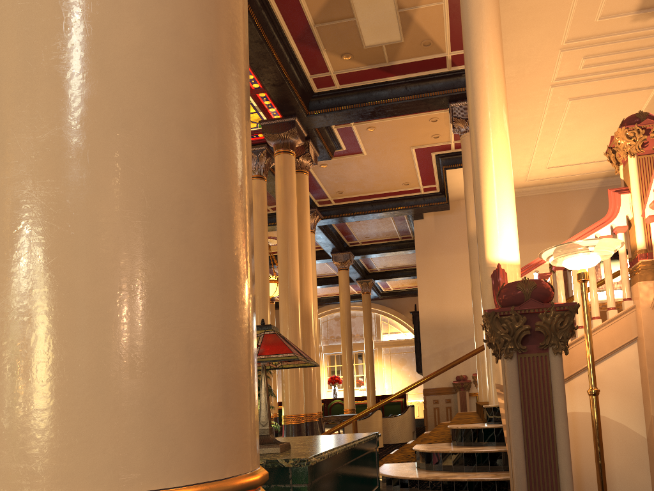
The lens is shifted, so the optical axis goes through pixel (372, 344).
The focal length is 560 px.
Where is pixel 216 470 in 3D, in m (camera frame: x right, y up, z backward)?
(-0.16, -0.13, -0.60)

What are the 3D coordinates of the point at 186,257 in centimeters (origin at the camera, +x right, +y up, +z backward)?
(-20, 9, -59)

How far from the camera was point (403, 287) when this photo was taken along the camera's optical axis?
25.0 m

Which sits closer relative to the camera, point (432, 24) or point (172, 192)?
point (172, 192)

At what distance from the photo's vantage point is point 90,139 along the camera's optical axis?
0.56m

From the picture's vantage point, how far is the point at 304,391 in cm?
981

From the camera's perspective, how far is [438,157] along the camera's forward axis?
11.8m

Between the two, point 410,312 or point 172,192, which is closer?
point 172,192

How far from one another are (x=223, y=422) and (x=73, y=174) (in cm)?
29

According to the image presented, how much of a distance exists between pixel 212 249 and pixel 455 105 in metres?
9.50

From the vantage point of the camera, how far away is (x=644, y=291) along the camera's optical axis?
443cm

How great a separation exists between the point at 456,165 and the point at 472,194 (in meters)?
3.03

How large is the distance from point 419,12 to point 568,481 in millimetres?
6995

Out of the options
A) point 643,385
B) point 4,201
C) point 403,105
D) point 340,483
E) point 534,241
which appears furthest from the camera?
point 534,241

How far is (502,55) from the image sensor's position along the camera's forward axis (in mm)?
4952

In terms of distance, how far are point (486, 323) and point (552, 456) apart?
76 centimetres

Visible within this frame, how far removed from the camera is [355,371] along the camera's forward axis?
86.2ft

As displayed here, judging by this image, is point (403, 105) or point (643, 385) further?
point (403, 105)

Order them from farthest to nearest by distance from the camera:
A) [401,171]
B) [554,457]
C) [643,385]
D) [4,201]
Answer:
[401,171]
[643,385]
[554,457]
[4,201]

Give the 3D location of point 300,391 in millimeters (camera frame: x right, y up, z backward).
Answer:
(-1136, -768, -9069)

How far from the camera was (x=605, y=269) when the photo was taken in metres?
4.67

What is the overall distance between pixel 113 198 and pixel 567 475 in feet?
8.70

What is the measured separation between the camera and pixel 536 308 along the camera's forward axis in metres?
2.78
